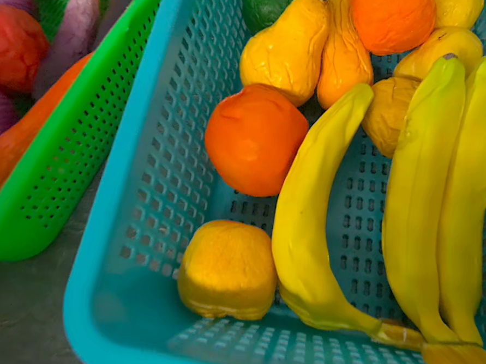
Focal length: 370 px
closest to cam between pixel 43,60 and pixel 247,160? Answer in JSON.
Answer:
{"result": "pixel 247,160"}
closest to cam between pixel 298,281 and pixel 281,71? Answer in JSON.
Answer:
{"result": "pixel 298,281"}
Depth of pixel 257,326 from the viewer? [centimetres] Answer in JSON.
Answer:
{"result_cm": 24.1}
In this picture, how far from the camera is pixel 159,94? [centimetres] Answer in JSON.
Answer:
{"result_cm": 23.1}
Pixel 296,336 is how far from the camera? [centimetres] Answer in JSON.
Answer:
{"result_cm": 22.9}
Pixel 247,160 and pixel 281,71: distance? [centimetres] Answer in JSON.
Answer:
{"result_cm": 7.6}
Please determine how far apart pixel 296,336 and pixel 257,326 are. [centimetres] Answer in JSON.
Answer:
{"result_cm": 2.6}
